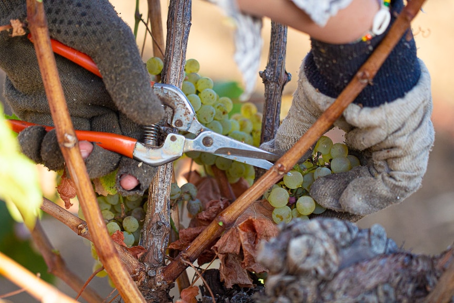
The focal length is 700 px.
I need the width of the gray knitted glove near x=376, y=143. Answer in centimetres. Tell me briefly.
Close to 11.0 cm.

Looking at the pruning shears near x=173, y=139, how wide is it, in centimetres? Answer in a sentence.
I'd estimate 5.9 cm.

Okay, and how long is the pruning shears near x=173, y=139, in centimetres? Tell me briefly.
Maybe 19.4 cm.

